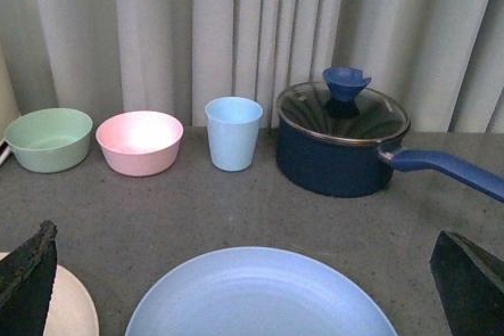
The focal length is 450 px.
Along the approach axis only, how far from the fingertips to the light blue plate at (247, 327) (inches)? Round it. 7 inches
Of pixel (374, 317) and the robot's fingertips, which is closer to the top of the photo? the robot's fingertips
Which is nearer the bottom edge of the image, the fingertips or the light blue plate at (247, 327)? the light blue plate at (247, 327)
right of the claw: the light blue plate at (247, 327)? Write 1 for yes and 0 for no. 1
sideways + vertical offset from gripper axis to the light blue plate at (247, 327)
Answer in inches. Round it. 1 inch right, 11 inches down
